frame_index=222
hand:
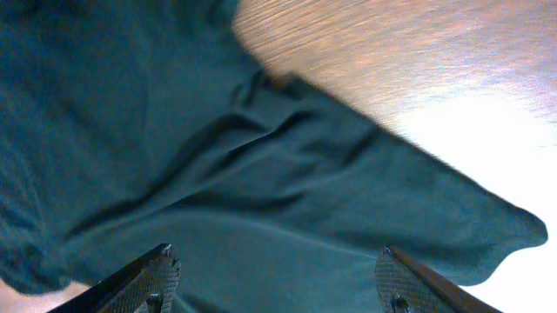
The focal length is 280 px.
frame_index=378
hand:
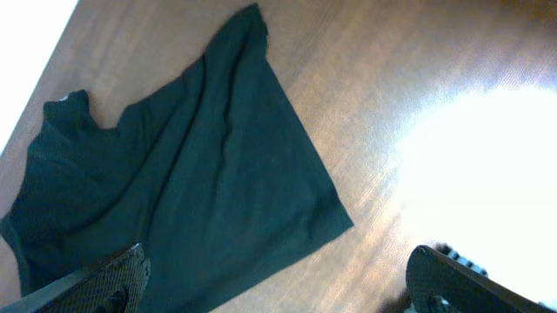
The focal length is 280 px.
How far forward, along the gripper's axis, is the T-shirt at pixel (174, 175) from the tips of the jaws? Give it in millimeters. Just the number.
349
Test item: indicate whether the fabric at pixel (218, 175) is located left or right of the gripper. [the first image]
left
